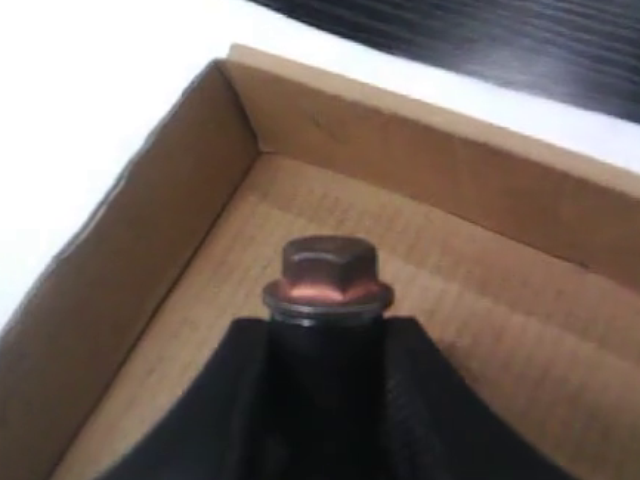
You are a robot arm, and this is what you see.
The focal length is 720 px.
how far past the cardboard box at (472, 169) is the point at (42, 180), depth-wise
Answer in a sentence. The depth gap between the cardboard box at (472, 169) and the farther point at (42, 180) is 6.6 centimeters.
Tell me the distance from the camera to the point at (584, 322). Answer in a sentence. The range from the camera to the point at (584, 322) is 17.2 centimeters.
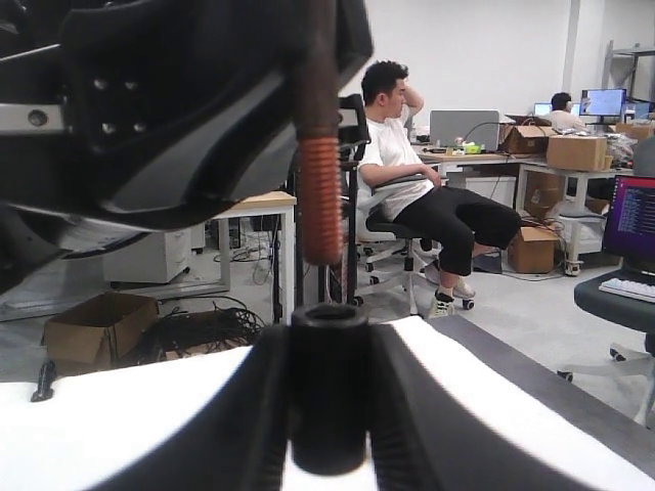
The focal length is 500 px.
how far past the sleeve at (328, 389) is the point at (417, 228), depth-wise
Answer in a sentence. The depth gap between the sleeve at (328, 389) and the farther point at (417, 228) is 223.1 centimeters.
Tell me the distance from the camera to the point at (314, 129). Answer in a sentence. The range from the camera to the point at (314, 129) is 9.6 centimeters.
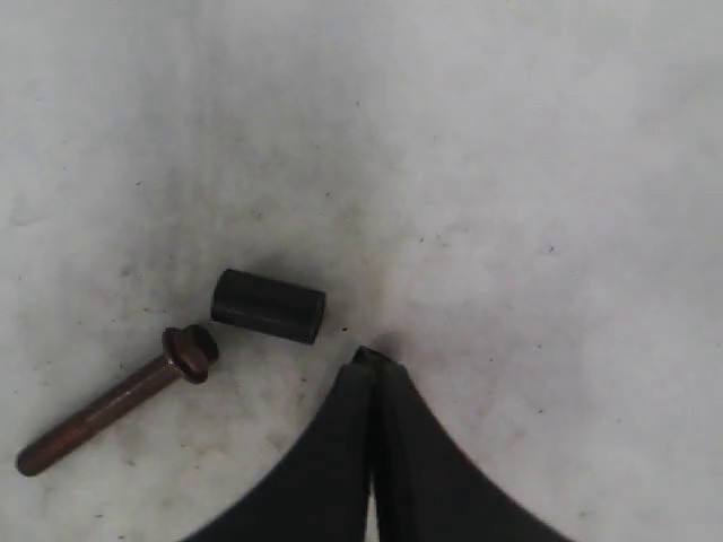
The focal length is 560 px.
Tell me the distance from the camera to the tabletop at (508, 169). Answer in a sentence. The range from the camera to the tabletop at (508, 169) is 19.6 centimeters.
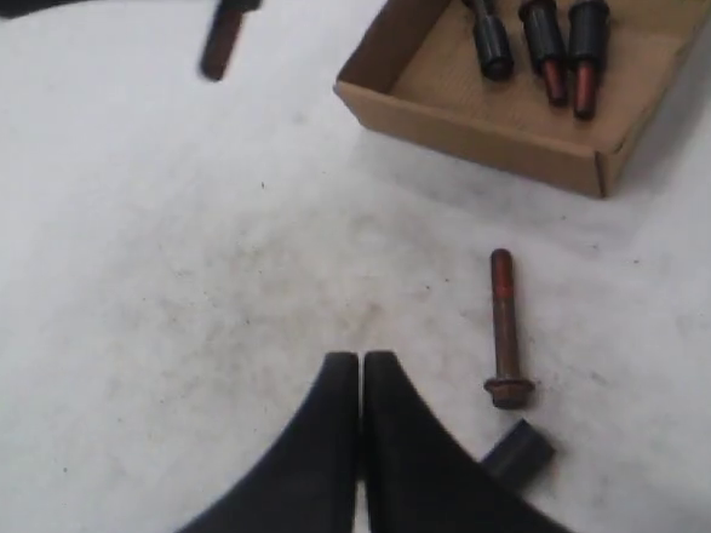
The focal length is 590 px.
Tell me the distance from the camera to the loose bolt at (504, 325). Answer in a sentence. The range from the camera to the loose bolt at (504, 325) is 26.3 centimeters.
